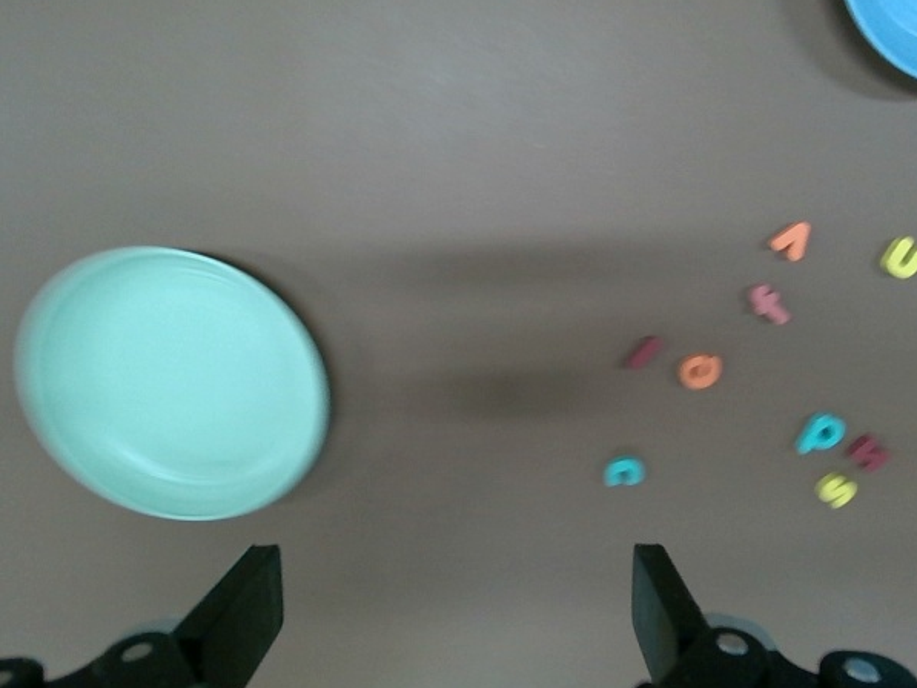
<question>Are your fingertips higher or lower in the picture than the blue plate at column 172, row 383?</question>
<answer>Lower.</answer>
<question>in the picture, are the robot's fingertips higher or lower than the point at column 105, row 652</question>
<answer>Higher.</answer>
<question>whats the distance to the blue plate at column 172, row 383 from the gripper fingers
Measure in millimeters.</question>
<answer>About 339 millimetres.</answer>
